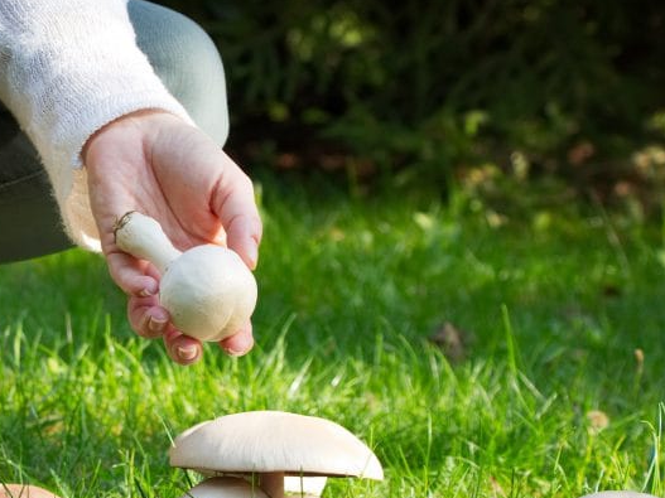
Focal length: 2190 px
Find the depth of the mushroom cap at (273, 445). 4.2 ft.
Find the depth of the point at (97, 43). 4.5 ft.
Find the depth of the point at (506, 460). 5.0 ft.
